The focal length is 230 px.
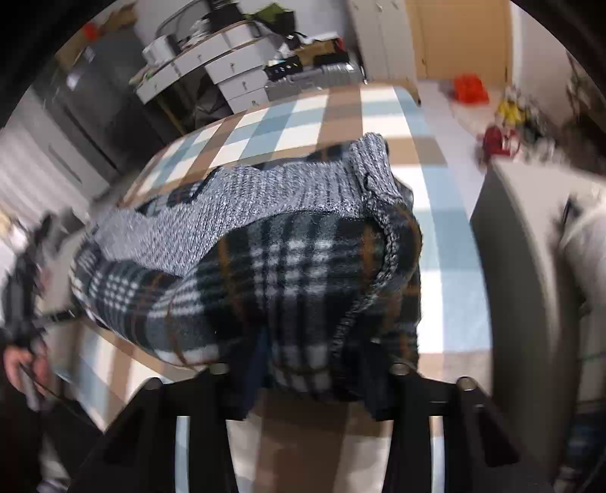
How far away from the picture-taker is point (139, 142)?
131.8 cm

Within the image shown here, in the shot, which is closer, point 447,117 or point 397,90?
point 397,90

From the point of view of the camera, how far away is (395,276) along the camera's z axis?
10.3 centimetres

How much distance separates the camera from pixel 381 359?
8.3 cm

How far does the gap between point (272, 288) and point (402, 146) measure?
22.8 centimetres

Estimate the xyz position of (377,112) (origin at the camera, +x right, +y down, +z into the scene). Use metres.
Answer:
(0.099, -0.220, 0.290)

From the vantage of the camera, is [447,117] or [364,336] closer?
[364,336]

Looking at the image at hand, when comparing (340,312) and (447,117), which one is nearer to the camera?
(340,312)

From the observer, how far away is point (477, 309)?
12.9 centimetres

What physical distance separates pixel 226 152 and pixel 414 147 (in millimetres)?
302

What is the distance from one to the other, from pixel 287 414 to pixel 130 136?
2.10 m

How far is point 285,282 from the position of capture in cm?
11.1

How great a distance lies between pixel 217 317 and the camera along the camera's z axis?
12.2 centimetres

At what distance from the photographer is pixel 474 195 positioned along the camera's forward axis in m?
0.62

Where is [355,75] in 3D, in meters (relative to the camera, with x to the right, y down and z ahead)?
(0.195, -0.799, 0.770)

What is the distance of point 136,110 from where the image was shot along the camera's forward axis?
1.05 metres

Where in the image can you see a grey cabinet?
(530, 284)

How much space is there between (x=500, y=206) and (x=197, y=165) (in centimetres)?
45.2
